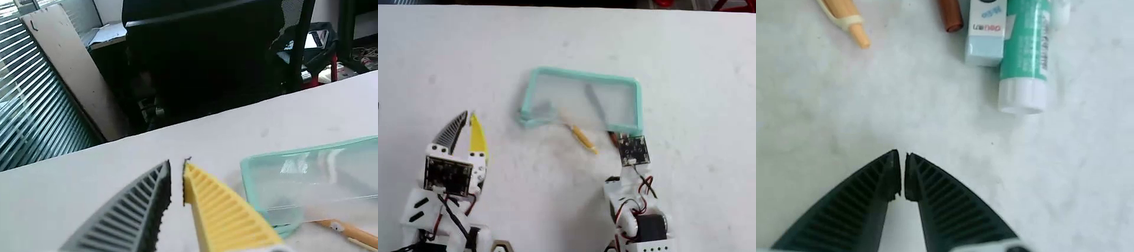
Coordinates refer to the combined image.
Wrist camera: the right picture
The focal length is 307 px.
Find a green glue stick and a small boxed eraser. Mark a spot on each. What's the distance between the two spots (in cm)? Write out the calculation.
Green glue stick: pixel (1028, 53), depth ≈ 12.0 cm
Small boxed eraser: pixel (987, 16), depth ≈ 12.5 cm
Difference across the image ≈ 2.2 cm
Depth difference = 12.5 - 12.0 = 0.5 cm
Total distance = √(difference across the image² + depth difference²) = √(2.2² + 0.5²) = 2.3 cm
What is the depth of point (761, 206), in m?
0.133
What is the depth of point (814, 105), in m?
0.137
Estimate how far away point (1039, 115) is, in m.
0.136
